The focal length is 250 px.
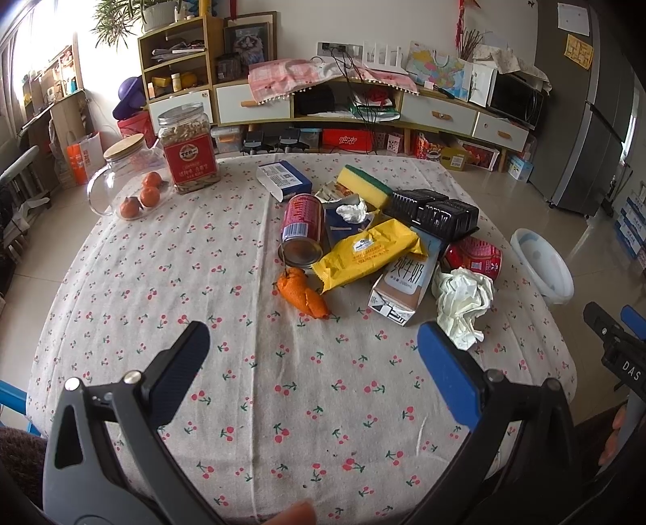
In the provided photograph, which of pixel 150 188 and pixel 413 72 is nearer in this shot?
pixel 150 188

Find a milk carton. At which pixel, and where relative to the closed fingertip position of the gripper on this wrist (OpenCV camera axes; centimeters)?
(404, 287), offset (8.8, -0.3, 9.6)

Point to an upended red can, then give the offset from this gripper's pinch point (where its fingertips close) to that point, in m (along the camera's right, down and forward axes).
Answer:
[303,230], offset (-0.010, -0.059, 0.133)

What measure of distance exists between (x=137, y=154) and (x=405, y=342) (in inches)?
18.49

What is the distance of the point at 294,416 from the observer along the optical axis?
175mm

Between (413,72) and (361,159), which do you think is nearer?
(361,159)

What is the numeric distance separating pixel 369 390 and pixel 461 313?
4.56 inches

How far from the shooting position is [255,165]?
45.6 centimetres

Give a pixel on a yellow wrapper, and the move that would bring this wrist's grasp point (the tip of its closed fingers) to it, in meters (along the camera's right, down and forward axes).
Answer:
(370, 253), offset (0.061, -0.036, 0.129)

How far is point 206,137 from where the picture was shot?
1.153 ft

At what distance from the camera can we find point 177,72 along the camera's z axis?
0.975 metres

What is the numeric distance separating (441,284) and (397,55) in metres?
1.380

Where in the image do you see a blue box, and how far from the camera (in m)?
[285, 180], 0.373 m

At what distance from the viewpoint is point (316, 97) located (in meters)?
1.072

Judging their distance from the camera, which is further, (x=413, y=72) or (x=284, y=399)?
(x=413, y=72)

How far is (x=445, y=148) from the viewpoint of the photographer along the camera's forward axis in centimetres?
110.6

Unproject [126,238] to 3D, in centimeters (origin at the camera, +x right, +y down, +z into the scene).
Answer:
(-29.9, -2.6, 31.8)

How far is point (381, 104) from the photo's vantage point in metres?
1.057

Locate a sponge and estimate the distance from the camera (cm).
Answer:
[363, 184], 33.5 cm

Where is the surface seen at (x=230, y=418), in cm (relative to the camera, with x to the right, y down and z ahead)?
(-6.9, 13.9, 16.7)

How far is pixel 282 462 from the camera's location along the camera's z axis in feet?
0.473

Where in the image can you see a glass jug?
(121, 170)

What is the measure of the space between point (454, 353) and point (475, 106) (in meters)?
1.546
